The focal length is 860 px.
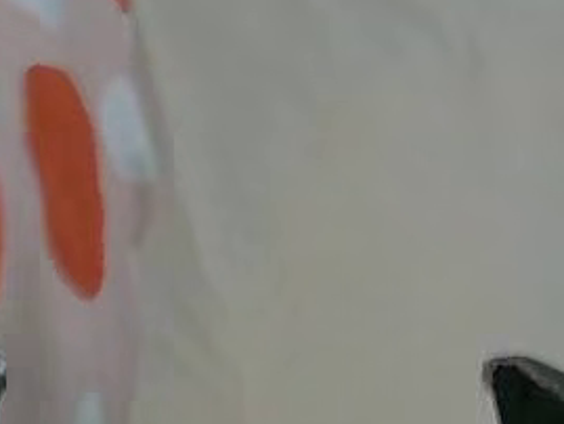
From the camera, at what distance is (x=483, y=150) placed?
0.496 m

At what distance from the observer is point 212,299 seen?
36.6 centimetres

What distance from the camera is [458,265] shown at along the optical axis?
0.443 metres

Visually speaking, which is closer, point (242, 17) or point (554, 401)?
point (554, 401)

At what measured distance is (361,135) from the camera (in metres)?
0.458

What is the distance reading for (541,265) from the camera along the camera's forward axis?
471mm

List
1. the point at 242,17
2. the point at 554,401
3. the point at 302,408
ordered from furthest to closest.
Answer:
the point at 242,17 → the point at 302,408 → the point at 554,401

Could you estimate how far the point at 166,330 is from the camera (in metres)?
0.347

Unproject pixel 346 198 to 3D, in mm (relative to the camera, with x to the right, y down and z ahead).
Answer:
(31, -7, 432)

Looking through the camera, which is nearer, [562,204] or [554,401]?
[554,401]

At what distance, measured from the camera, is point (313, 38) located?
476 millimetres

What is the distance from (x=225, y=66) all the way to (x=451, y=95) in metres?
0.143

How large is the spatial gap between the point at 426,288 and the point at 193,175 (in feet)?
0.415

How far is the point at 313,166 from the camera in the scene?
17.00 inches

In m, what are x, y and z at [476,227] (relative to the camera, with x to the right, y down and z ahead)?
(0.100, 0.008, 0.464)

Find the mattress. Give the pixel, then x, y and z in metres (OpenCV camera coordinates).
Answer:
[447, 85], at (0.093, -0.072, 0.509)

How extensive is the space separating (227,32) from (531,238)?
0.641 feet

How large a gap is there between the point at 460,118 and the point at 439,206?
67 mm
